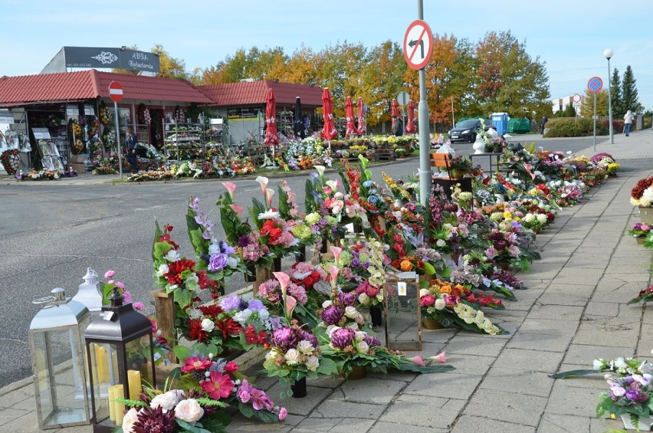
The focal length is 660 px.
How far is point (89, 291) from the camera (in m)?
3.875
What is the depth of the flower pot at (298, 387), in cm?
391.4
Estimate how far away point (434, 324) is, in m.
5.207
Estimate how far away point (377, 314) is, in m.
5.262
